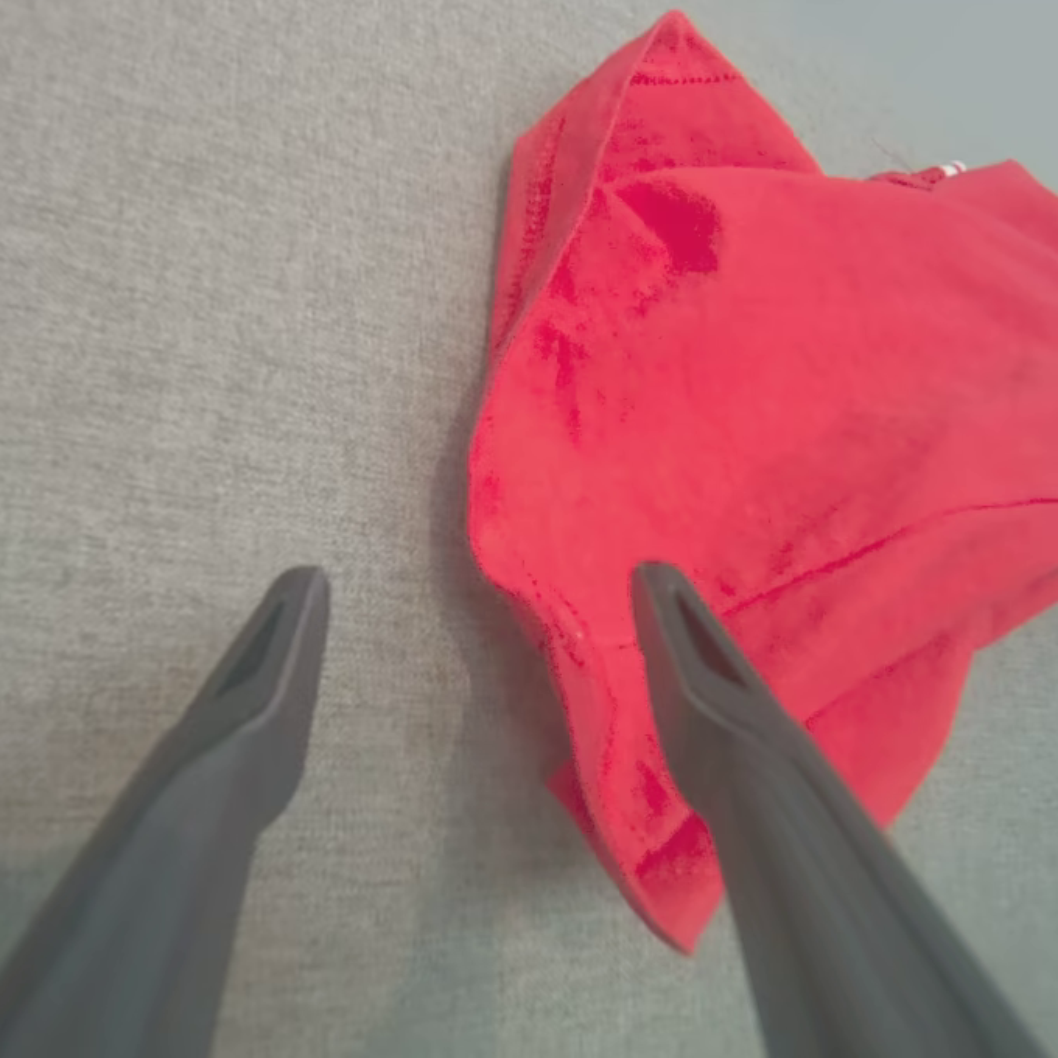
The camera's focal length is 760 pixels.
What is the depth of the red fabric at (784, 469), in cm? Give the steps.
Actual size ≈ 15.3 cm
Opposite edges: (514, 164), (965, 673)
Apparent size = sqrt((965 - 514)^2 + (673 - 164)^2) = 680 px
Distance from the camera = focal length * actual size / apparent size = 760 * 15.3 / 680 = 17.1 cm
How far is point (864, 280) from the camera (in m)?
0.19
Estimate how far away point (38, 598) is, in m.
0.10
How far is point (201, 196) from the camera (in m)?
0.14
